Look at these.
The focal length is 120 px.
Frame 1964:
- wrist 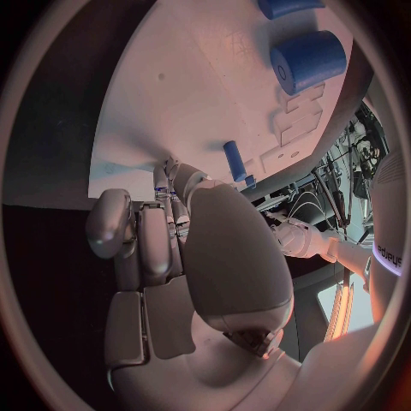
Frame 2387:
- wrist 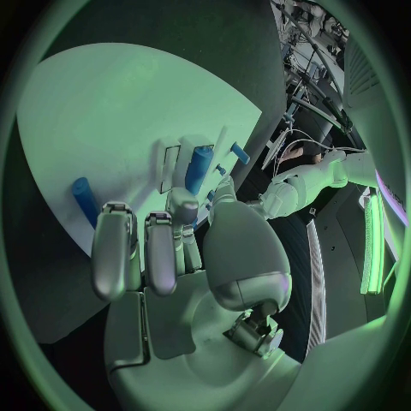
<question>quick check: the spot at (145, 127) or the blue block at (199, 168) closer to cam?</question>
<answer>The spot at (145, 127) and the blue block at (199, 168) differ in depth, and the closer of them is the spot at (145, 127).</answer>
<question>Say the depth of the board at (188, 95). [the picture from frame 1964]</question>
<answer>The image puts the board at (188, 95) at a depth of 77 mm.</answer>
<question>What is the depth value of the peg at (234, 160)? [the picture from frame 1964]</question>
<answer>The depth of the peg at (234, 160) is 120 mm.</answer>
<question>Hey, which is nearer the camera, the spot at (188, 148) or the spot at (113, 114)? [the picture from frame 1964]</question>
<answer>In the comparison between the spot at (188, 148) and the spot at (113, 114), the closer to the camera is the spot at (113, 114).</answer>
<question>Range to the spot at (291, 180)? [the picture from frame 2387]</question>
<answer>Seen from the camera, the spot at (291, 180) lies at a depth of 311 mm.</answer>
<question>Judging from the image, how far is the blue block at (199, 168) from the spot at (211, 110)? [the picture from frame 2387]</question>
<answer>Measured point to point, the blue block at (199, 168) and the spot at (211, 110) are 64 mm apart.</answer>
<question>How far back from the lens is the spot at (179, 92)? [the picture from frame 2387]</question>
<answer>Along the camera's viewing axis, the spot at (179, 92) is 87 mm out.</answer>
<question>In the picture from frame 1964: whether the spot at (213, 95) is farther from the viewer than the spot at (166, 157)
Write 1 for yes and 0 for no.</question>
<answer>0</answer>
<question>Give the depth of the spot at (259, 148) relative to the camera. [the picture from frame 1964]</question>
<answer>The spot at (259, 148) appears at a camera distance of 171 mm.</answer>
